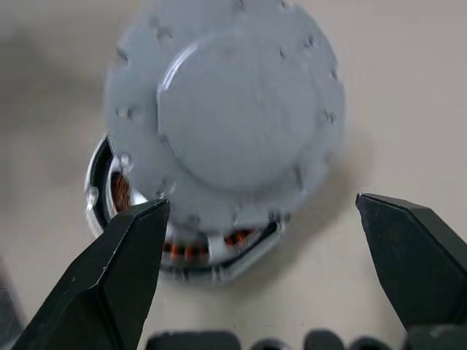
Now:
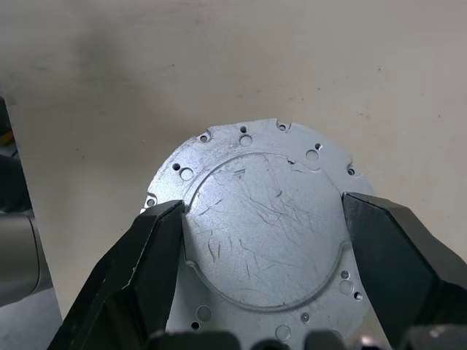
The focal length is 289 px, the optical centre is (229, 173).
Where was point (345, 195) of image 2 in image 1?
on the gripper
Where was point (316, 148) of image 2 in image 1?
moved
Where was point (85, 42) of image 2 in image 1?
[44, 113]
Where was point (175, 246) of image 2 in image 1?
on the gripper
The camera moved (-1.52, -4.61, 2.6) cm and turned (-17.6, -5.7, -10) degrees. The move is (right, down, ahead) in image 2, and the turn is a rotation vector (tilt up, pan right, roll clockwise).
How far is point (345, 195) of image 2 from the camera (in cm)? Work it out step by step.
Match in image 1: it moves with the camera, so can't triangulate
Depth by eye ≈ 9.8 cm
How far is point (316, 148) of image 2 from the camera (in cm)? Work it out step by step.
Match in image 1: it moved, so can't triangulate
Depth by eye ≈ 10.5 cm
